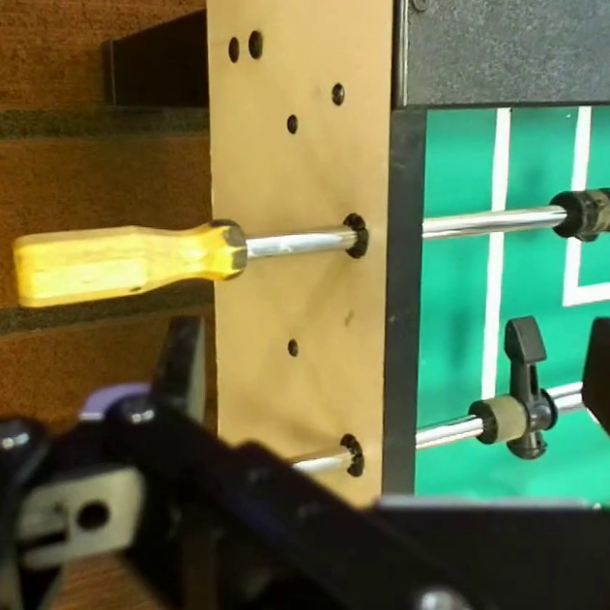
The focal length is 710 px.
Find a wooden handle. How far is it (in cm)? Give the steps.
Location: (110, 263)
Edge pixels: (16, 272), (245, 252)
Span in pixels = √((245 − 16)² + (272 − 252)²) = 230 px
True span ≈ 12.4 cm
Distance from the camera = focal length × true span / span in pixels = 710 × 12.4 / 230 = 38.3 cm
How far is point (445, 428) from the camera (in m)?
0.522
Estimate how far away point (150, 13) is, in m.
1.212
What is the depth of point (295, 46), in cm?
49.8
